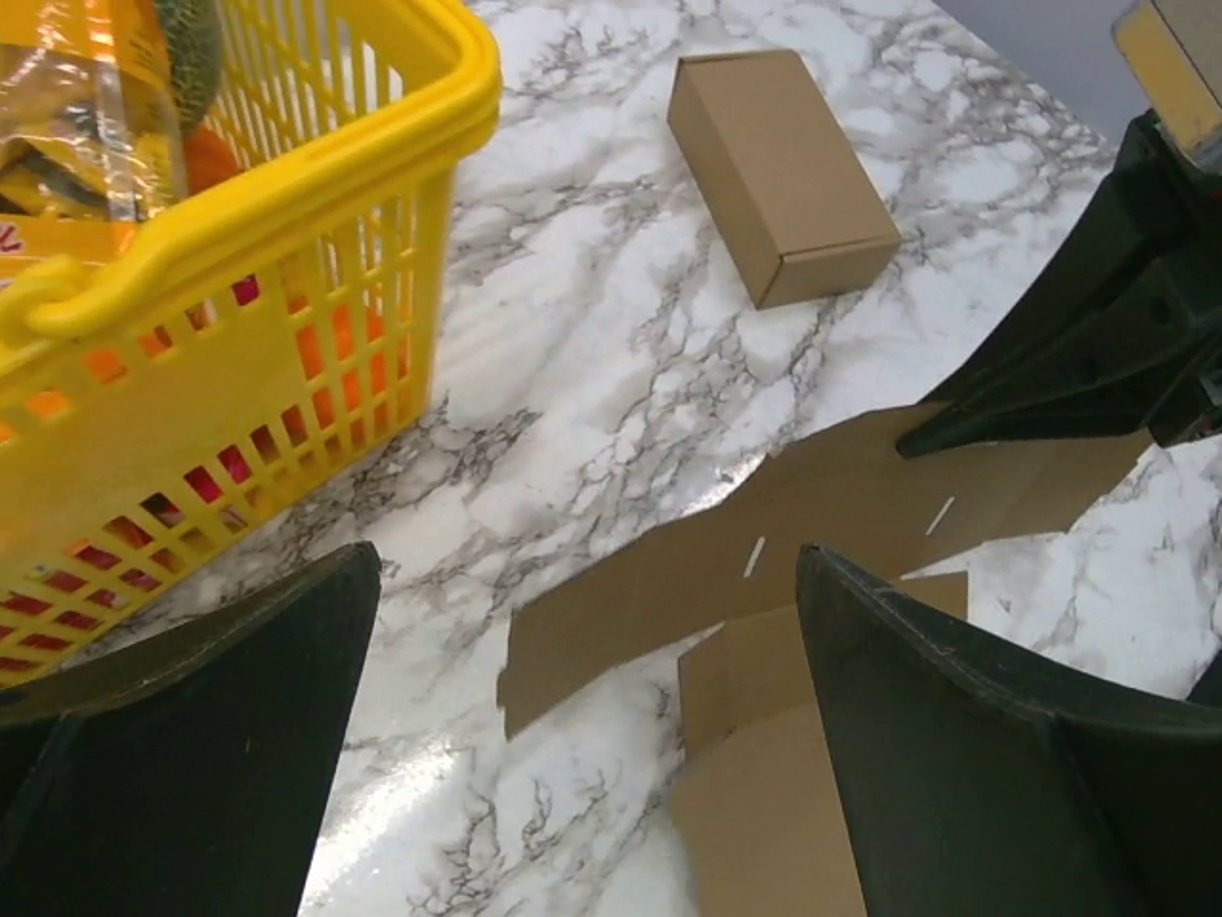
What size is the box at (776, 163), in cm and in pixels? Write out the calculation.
Actual size ≈ 18.8 cm
Endpoints: (726, 56), (837, 293)
Apparent size = √((837 − 726)² + (293 − 56)²) = 262 px
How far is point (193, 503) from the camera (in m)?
0.321
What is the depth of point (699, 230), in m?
0.528
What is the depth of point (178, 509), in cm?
31.6
